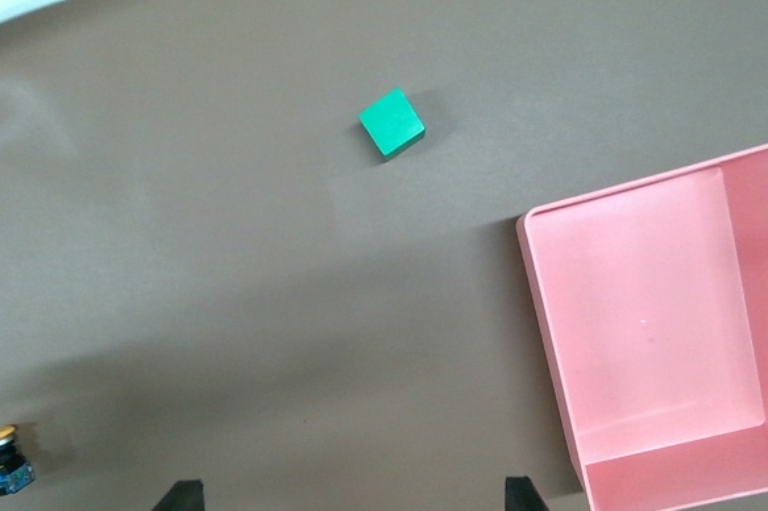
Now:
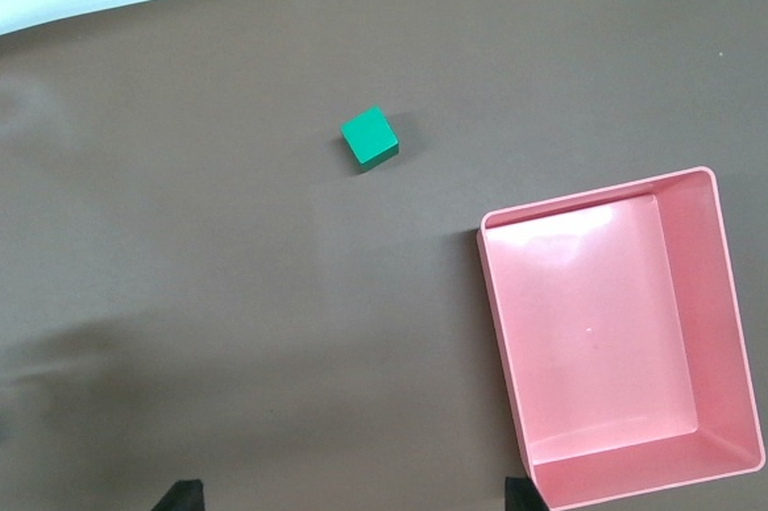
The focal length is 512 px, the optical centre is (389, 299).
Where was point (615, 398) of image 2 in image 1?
[673, 393]
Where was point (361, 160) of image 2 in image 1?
[384, 151]
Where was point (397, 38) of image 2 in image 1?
[417, 2]
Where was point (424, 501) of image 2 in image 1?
[469, 504]
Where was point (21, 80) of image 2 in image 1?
[7, 82]
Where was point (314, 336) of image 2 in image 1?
[344, 342]
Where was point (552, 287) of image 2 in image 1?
[602, 278]
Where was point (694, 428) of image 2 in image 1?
[761, 421]
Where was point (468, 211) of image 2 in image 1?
[505, 198]
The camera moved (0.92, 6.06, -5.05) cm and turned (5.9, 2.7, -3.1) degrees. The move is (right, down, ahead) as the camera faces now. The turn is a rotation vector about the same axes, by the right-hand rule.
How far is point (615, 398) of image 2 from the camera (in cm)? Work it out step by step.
In image 1: (673, 393)
Lens distortion: small
With the camera's turn undone = (673, 393) rotated by (-5.9, -2.7, 3.1) degrees = (642, 460)
Parallax in y = 460 - 398 = 62 px
Pixels from centre = 460 - 299 = 161 px
Depth = (focal length · move down - pixels from centre · move ahead) / parallax = (512 · 6.06 - 161 · (-5.05)) / 62 = (3102.72 - (-813.05)) / 62 = 3915.77 / 62 = 63.2 cm
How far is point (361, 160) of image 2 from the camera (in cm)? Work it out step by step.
In image 1: (384, 151)
Lens distortion: small
With the camera's turn undone = (384, 151) rotated by (-5.9, -2.7, 3.1) degrees = (367, 206)
Parallax in y = 206 - 160 = 46 px
Pixels from centre = 206 - 299 = -93 px
Depth = (focal length · move down - pixels from centre · move ahead) / parallax = (512 · 6.06 - (-93) · (-5.05)) / 46 = (3102.72 - 469.65) / 46 = 2633.07 / 46 = 57.2 cm
